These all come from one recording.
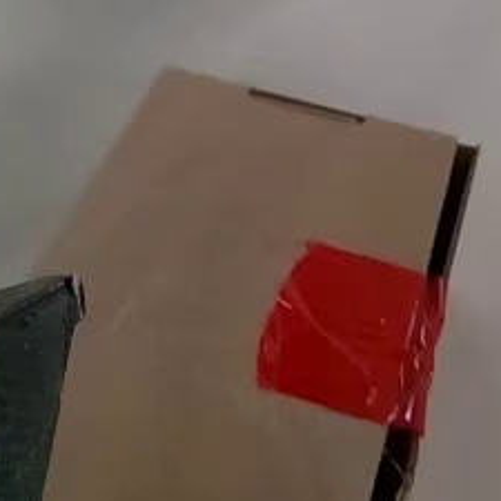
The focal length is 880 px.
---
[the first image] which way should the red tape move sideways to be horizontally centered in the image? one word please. Left
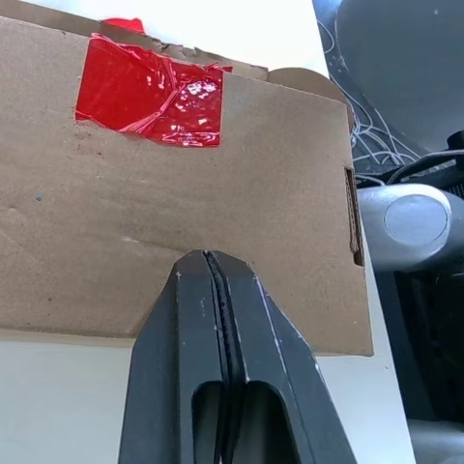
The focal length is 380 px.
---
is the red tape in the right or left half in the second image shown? Left
